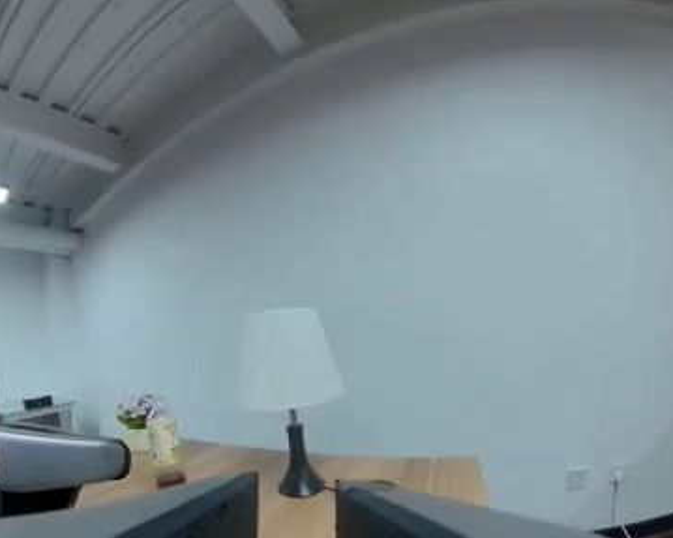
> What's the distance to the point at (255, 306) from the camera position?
roughly 140.5 cm
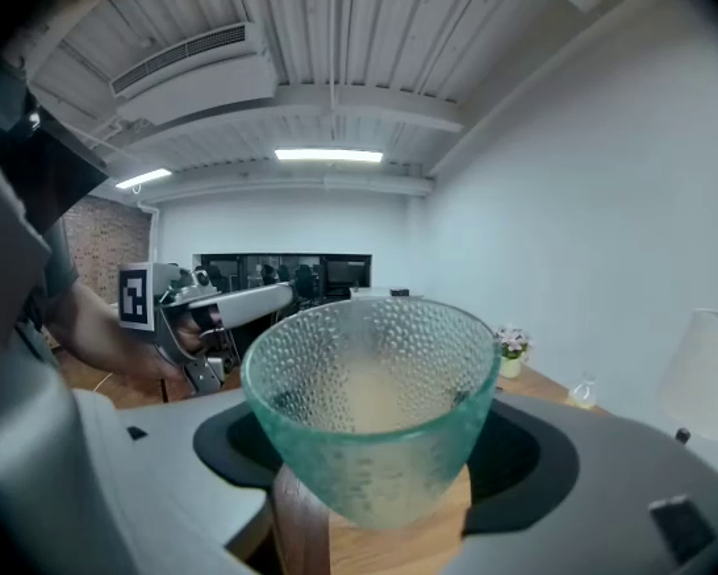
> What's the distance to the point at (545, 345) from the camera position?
roughly 98.6 cm
